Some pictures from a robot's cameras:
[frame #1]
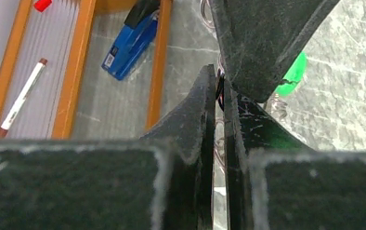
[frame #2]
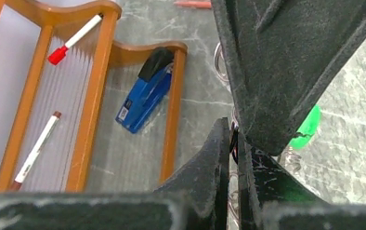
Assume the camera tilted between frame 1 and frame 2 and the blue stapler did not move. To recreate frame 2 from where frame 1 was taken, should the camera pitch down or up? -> Up
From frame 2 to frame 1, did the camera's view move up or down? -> Down
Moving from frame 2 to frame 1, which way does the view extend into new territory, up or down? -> Down
